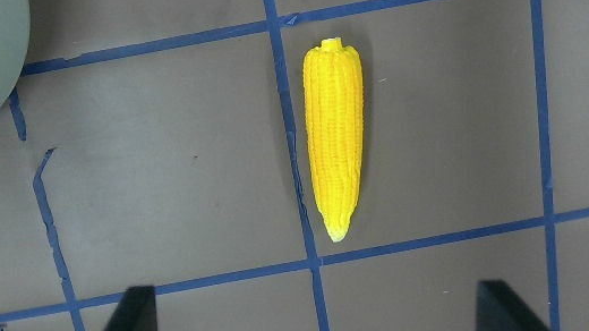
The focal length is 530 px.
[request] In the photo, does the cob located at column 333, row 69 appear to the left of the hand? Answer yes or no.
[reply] No
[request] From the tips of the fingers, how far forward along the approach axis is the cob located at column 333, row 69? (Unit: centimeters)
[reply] Approximately 28.8 cm
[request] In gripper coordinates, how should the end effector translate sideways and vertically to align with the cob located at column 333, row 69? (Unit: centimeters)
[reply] 3.5 cm right, 5.9 cm up
